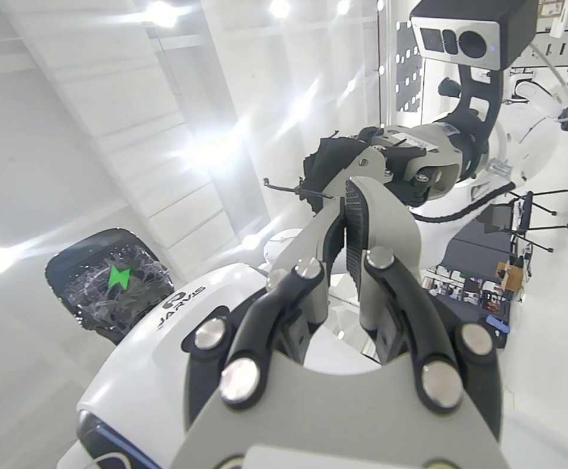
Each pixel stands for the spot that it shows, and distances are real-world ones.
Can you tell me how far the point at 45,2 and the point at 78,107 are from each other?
37.54 inches

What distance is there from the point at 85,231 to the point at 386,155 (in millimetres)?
4358

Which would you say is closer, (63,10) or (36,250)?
(63,10)

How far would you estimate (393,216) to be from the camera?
0.090 meters

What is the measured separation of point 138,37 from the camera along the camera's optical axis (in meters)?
3.153

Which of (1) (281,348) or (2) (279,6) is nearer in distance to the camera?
(1) (281,348)

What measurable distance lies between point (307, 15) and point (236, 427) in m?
5.659

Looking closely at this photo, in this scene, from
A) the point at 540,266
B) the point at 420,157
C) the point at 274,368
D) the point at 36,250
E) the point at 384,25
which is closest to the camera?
the point at 274,368

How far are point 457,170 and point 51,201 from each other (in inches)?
166.61

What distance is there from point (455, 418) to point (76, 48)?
4.091m

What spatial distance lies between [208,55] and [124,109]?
125.8 cm

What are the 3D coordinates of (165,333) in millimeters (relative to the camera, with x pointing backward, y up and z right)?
(-423, -125, -147)

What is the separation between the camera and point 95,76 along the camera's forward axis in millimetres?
3146

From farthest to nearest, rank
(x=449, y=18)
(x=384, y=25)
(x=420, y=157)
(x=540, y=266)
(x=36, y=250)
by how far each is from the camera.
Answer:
1. (x=384, y=25)
2. (x=36, y=250)
3. (x=540, y=266)
4. (x=420, y=157)
5. (x=449, y=18)

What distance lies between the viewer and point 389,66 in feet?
18.532

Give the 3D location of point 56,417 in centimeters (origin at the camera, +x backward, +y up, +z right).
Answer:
(-391.5, -193.6, -239.9)

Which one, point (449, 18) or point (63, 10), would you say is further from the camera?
point (63, 10)

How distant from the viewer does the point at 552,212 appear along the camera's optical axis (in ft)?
7.834

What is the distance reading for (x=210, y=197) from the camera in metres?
4.431

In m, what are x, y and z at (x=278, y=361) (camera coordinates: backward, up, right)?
(-0.070, -0.029, 0.000)

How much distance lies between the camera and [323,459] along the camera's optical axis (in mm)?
56

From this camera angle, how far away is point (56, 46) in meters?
2.902

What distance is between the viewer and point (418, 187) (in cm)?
16.1
